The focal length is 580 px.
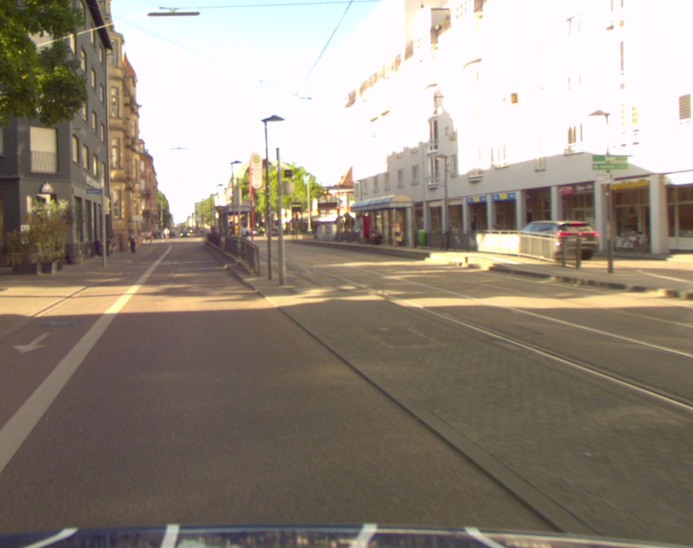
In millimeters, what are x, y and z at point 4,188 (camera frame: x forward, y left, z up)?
(22360, 14968, 3657)

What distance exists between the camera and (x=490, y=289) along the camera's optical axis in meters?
16.6

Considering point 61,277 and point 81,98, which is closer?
point 81,98

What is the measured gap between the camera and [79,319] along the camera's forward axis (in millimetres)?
10187

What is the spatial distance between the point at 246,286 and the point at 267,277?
2.12 meters

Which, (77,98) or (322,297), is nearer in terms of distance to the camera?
(322,297)

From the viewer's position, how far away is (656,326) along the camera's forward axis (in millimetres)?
11270

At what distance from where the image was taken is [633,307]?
44.1ft

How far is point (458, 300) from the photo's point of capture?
1411 cm

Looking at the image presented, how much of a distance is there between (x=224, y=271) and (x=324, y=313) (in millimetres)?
11800

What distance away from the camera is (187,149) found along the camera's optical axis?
4604 cm

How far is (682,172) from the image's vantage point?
1159 inches

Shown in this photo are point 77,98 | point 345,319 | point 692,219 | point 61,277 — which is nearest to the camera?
point 345,319

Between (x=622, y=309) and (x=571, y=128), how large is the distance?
23.8 m

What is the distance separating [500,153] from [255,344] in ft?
116

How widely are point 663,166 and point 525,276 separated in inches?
524

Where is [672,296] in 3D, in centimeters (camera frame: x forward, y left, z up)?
(1428, -609, -37)

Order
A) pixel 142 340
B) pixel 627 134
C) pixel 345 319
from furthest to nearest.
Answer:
pixel 627 134 → pixel 345 319 → pixel 142 340

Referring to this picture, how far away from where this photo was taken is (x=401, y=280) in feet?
61.8

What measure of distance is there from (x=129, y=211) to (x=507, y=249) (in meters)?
36.1

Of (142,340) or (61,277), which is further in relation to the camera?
(61,277)

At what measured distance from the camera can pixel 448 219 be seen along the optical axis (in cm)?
4842

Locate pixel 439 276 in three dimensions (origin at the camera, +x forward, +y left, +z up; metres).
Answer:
(20.21, -2.50, -0.05)
